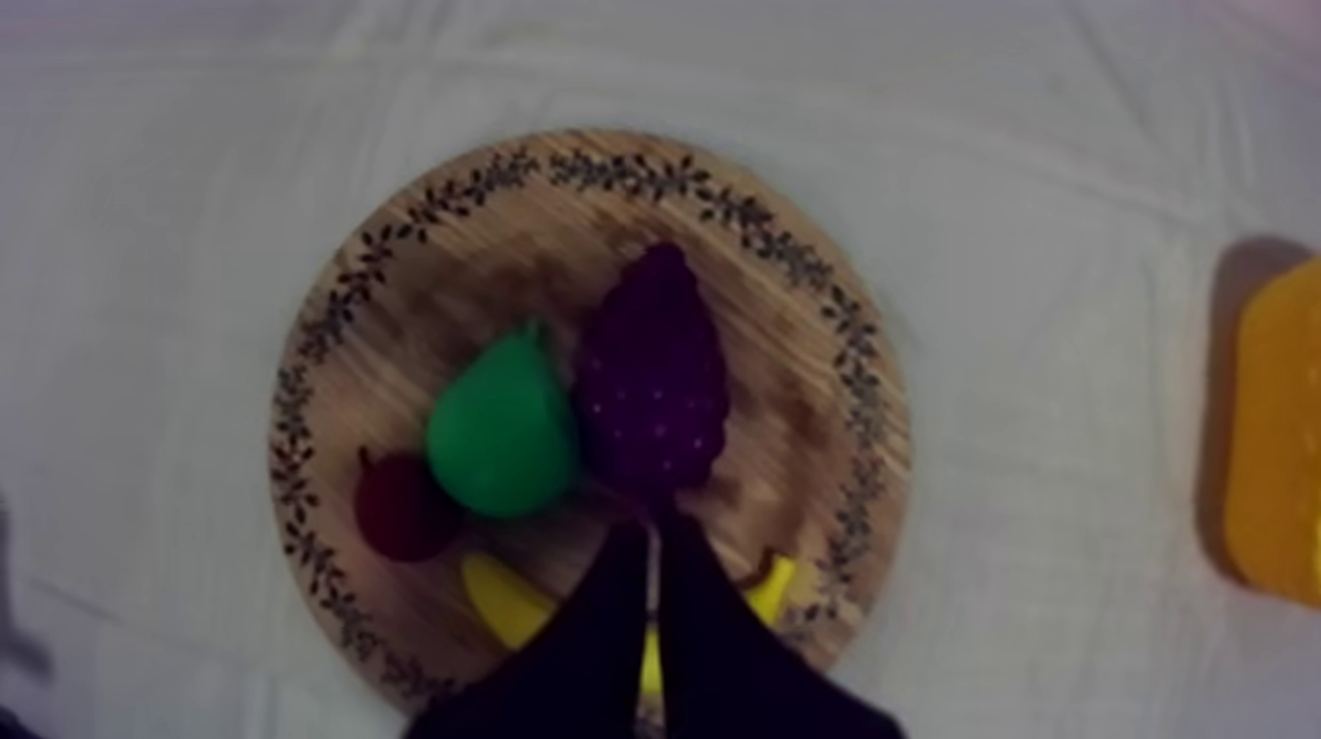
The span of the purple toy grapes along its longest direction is 9.8 centimeters.
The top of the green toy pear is 5.3 centimeters above the table.
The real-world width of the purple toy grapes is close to 6.2 centimeters.
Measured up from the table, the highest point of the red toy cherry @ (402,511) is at 4.1 centimeters.
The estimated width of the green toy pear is 6.2 centimeters.
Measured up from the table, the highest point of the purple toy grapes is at 5.2 centimeters.
